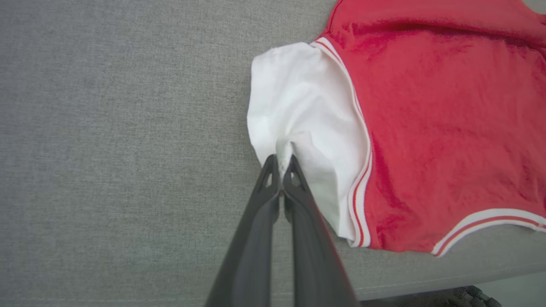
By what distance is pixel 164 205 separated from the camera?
139 mm

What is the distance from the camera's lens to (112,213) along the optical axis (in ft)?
0.437

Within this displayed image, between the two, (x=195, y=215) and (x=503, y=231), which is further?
(x=503, y=231)

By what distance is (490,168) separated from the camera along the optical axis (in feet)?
0.613

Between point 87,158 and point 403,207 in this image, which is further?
point 403,207

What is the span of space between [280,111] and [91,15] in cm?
16.2

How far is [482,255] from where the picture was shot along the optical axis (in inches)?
7.08

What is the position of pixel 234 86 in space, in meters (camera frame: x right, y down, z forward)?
(-0.029, -0.046, 0.158)

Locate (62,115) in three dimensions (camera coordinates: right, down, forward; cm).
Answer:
(-14.2, -2.1, 13.4)

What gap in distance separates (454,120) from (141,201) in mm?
265

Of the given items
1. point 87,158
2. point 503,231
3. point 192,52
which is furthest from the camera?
point 503,231

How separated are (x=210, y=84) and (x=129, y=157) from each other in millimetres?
76

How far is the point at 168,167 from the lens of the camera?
5.59 inches

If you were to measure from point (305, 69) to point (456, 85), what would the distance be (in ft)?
0.528

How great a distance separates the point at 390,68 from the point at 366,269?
6.72 inches

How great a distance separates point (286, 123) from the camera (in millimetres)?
137

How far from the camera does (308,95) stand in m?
0.144

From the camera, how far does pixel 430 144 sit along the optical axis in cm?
18.0

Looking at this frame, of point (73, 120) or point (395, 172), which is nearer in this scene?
point (73, 120)

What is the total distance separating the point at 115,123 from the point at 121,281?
4.17 inches

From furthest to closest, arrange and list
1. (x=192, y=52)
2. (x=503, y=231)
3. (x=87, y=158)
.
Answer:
(x=503, y=231) > (x=192, y=52) > (x=87, y=158)

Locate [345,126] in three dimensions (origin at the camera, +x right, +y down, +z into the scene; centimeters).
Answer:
(5.3, -1.4, 15.1)

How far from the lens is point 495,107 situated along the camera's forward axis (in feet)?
0.647
